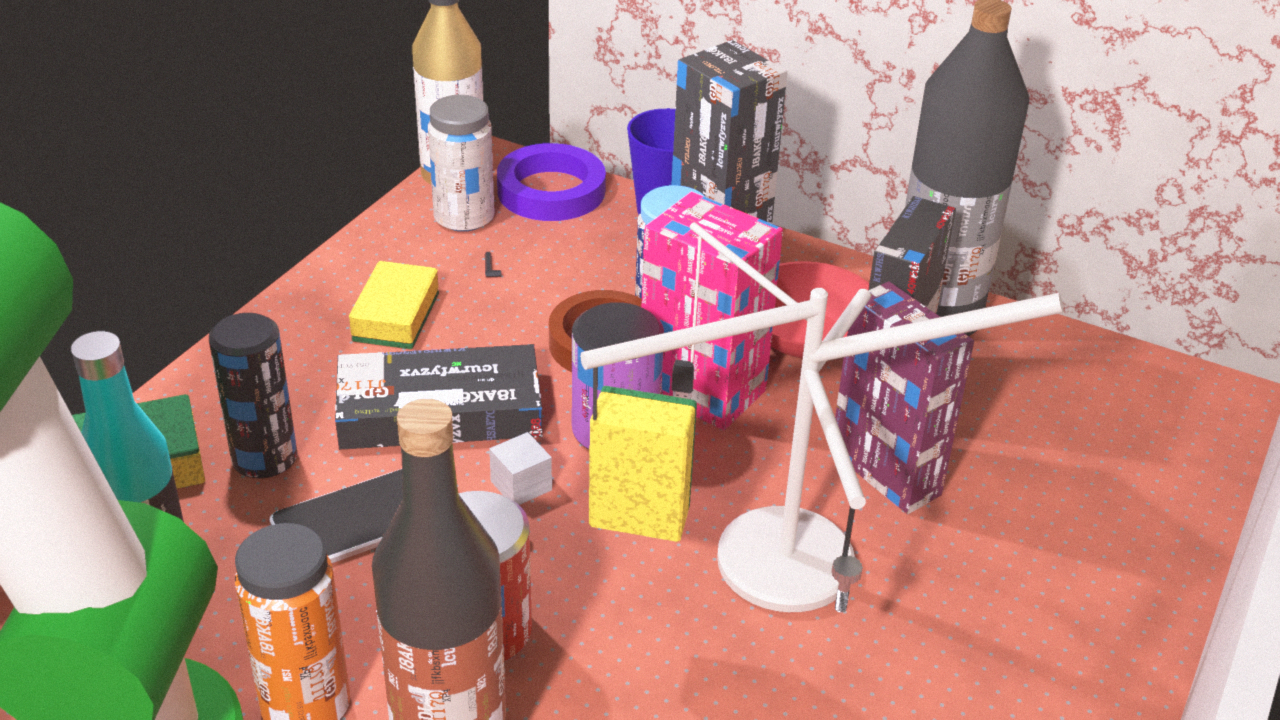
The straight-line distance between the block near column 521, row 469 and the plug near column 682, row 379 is 14.9 cm.
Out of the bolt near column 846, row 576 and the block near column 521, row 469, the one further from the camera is the block.
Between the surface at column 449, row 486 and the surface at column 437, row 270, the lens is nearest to the surface at column 449, row 486.
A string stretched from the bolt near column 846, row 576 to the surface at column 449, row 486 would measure 26.6 cm.
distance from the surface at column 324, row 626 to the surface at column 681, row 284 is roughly 41.8 cm
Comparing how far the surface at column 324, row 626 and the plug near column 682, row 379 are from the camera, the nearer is the surface at column 324, row 626.
